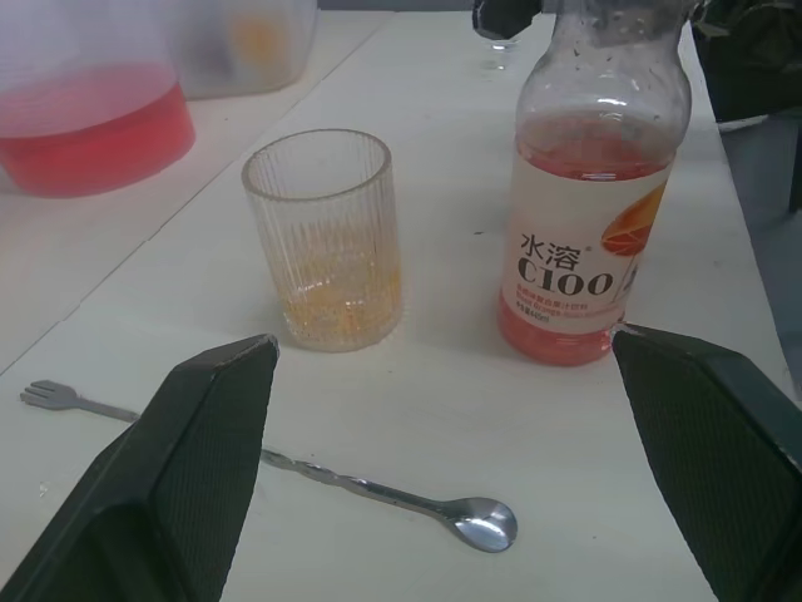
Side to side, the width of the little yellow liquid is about 65 millimeters.
